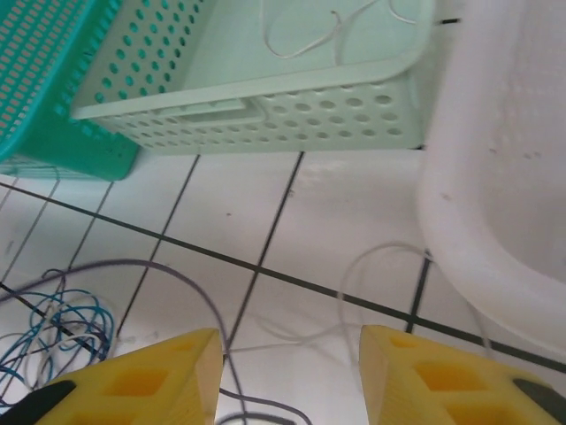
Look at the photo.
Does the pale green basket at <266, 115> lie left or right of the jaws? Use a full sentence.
Relative to the gripper, the pale green basket at <266, 115> is on the left.

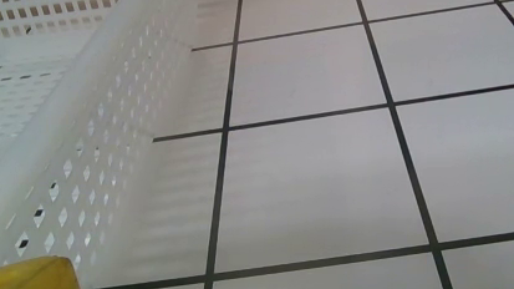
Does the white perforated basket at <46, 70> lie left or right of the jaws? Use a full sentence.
Relative to the gripper, the white perforated basket at <46, 70> is on the left.

